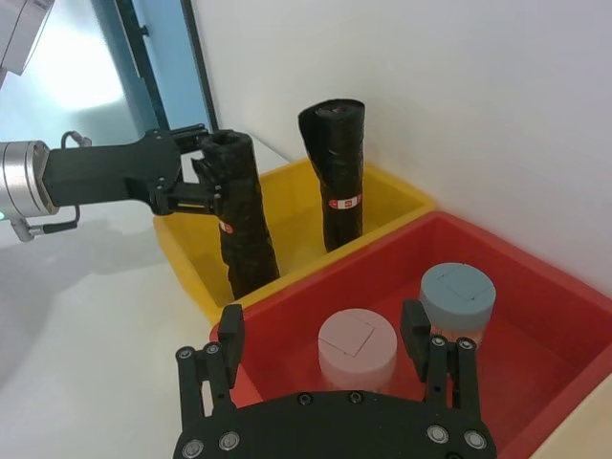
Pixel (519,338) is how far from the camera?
31 cm
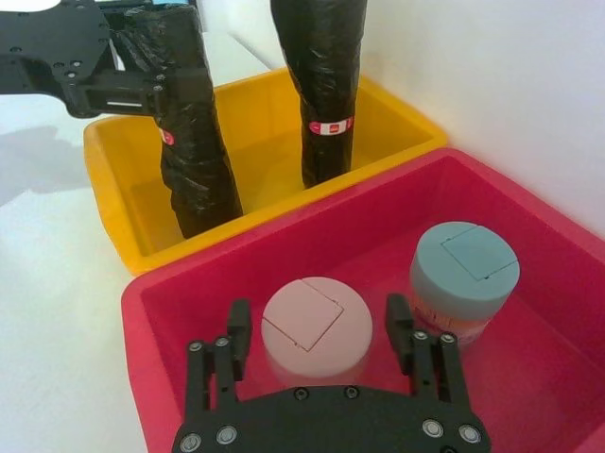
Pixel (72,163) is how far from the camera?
39 cm
